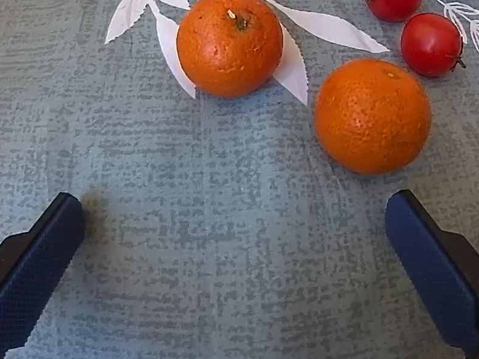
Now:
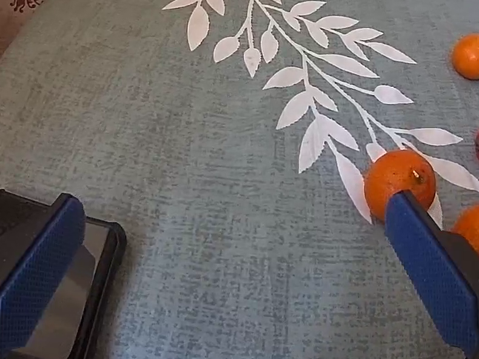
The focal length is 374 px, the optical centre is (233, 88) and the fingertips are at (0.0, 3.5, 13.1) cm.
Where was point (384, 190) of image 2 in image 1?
[191, 43]
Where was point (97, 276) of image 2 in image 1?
out of view
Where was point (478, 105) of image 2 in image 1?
out of view
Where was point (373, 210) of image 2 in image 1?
[188, 76]
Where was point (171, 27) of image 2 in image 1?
out of view
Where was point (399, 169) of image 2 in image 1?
[208, 11]
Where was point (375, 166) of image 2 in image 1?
[188, 15]
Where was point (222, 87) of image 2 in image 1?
out of view
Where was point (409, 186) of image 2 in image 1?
[225, 34]
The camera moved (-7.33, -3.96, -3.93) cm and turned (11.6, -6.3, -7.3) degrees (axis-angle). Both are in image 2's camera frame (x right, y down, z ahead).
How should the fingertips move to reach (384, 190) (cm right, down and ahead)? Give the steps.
Match in image 1: (191, 43)
Lens distortion: too large to triangulate
Depth by eye ~ 16.6 cm
Right of the camera ~ 7.3 cm
Down from the camera ~ 4.9 cm
Offset = (right, down, depth) - fingertips = (7.3, 4.9, 16.6) - (0.0, 3.5, 13.1) = (7.3, 1.4, 3.5) cm
Between the fingers? no
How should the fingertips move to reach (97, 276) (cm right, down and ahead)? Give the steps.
Match in image 1: out of view, so can't triangulate
Depth by eye ~ 13.8 cm
Right of the camera ~ -5.8 cm
Down from the camera ~ 8.1 cm
Offset = (right, down, depth) - fingertips = (-5.8, 8.1, 13.8) - (0.0, 3.5, 13.1) = (-5.8, 4.6, 0.7) cm
Between the fingers? no
